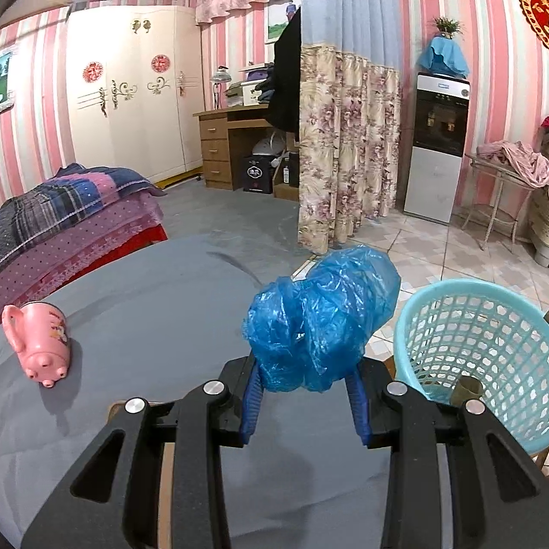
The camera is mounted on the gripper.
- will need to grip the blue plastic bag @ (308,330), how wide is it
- 3.8 centimetres
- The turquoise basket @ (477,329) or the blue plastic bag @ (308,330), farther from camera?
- the turquoise basket
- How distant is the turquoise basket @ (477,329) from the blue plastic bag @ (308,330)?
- 37.9 centimetres
